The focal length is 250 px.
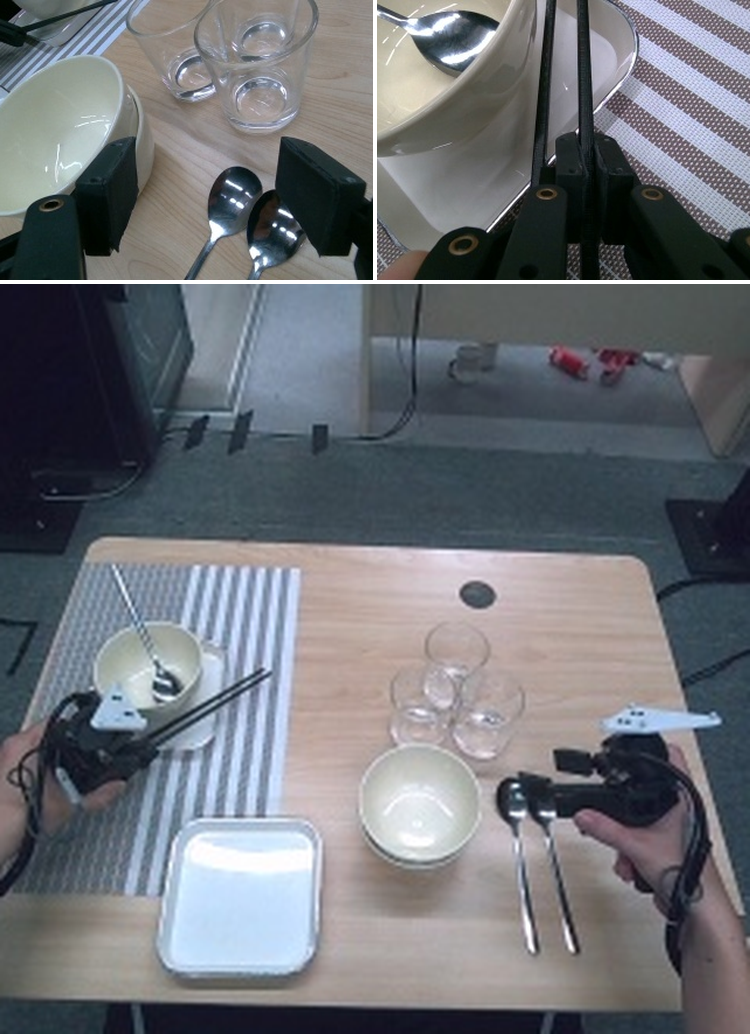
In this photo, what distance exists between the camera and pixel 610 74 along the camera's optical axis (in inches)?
5.31

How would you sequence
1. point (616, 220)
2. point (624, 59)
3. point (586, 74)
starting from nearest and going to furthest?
1. point (616, 220)
2. point (586, 74)
3. point (624, 59)

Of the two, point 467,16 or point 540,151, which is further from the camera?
point 467,16

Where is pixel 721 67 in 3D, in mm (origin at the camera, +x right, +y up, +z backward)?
(81, 37, -129)

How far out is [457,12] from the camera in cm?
11.8

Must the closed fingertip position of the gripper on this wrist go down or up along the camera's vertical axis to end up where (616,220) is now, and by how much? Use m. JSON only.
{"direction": "down", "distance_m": 0.017}

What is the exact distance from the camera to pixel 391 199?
0.443 feet

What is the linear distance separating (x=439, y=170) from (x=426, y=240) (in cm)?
3.6

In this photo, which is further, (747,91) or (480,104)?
(747,91)

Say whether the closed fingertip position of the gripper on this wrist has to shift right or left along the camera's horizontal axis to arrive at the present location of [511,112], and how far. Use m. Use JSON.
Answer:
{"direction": "left", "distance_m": 0.037}

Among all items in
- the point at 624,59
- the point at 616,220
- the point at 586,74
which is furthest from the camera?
the point at 624,59

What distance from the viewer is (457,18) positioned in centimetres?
11.7

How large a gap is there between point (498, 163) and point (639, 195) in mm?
83

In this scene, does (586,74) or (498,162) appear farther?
(498,162)

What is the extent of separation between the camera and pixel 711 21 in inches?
5.36

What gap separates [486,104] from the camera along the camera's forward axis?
0.091 m

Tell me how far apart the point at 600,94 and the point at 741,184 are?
0.078 m

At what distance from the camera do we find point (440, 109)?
70 mm

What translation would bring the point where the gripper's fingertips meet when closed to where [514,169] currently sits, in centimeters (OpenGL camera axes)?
(-3.4, -0.8, -1.6)

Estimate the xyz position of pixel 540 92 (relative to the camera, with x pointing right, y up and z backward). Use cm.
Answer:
(-0.9, 1.8, -9.7)

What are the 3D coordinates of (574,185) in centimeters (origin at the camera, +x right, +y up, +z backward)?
(0.3, -1.4, -7.5)

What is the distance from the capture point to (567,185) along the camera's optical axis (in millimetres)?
75

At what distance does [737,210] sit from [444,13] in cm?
16.2

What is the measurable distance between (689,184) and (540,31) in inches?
4.55

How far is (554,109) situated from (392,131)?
80 mm

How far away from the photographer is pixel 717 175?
11.7 centimetres

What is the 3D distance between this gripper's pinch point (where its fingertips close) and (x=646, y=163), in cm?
3.3
